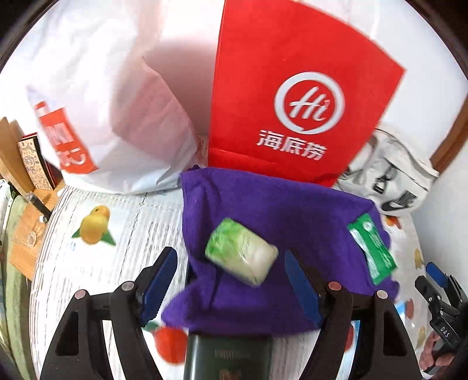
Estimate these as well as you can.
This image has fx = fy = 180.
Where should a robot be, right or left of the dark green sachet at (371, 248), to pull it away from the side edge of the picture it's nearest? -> left
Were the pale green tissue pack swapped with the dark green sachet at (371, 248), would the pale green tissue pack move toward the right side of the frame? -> yes
